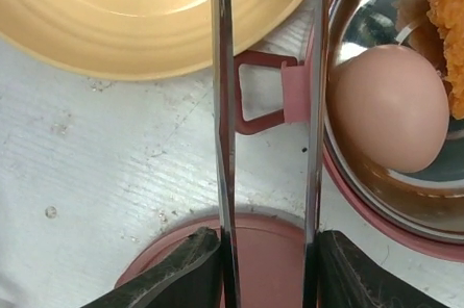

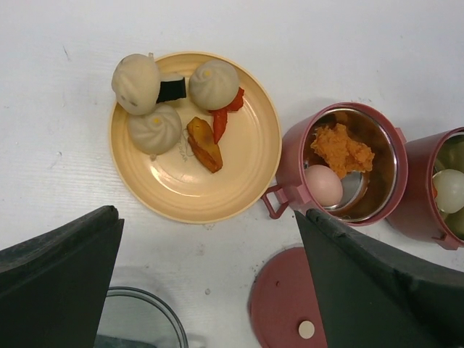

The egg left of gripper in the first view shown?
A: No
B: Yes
A
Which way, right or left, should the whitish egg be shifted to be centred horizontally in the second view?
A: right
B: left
B
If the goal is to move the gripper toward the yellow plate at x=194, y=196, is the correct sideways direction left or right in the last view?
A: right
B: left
B
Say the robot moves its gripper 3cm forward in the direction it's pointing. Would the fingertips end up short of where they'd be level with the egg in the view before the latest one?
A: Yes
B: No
A
